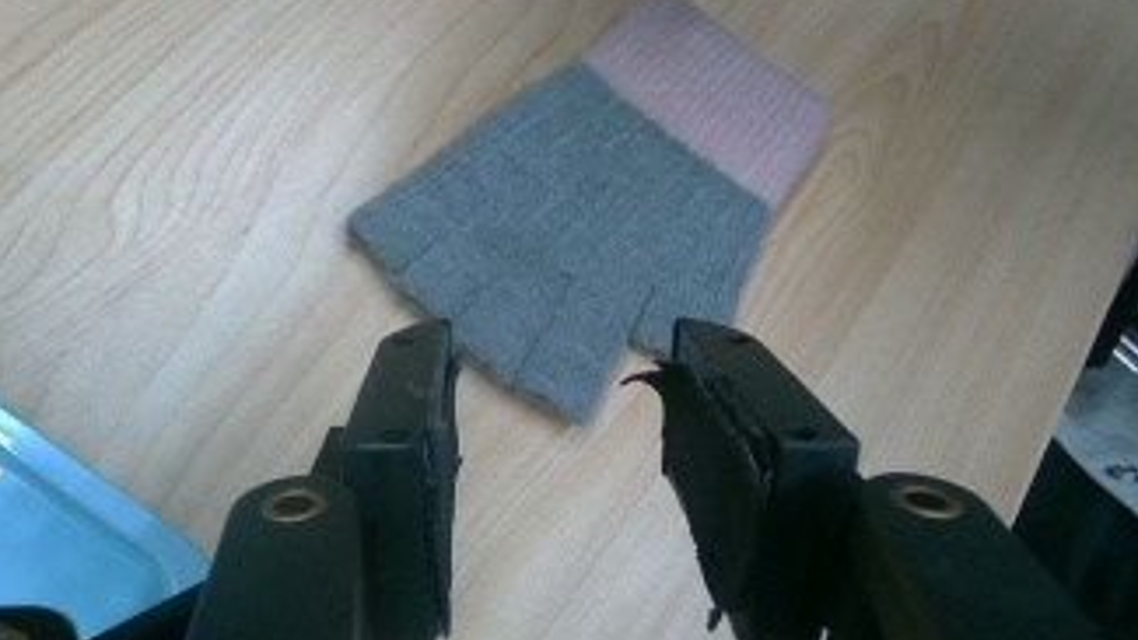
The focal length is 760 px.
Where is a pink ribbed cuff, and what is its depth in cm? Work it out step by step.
Pixel: (737, 110)
Endpoints: (619, 25), (807, 159)
Size in the image = sqrt((807 - 619)**2 + (159 - 25)**2) = 231 px
Actual size ~ 8.5 cm
Depth = focal length * actual size / size in the image = 760 * 8.5 / 231 = 28.0 cm
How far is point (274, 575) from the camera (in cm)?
6.5
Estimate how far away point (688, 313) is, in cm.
24.9
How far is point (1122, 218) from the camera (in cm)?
31.1
